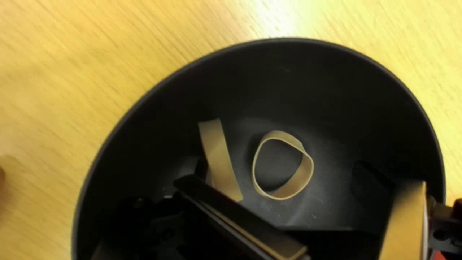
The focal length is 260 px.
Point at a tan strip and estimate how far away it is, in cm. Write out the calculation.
Pixel: (300, 178)
Opposite edges: (270, 197), (295, 137)
Size in the image = √((295 - 270)² + (197 - 137)²) = 65 px
Actual size ≈ 4.6 cm
Depth = focal length · actual size / size in the image = 260 · 4.6 / 65 = 18.4 cm
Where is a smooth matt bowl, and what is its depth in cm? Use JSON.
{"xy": [300, 87], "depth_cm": 14.9}
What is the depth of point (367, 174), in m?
0.145
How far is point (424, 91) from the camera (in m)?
0.194
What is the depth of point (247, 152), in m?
0.177
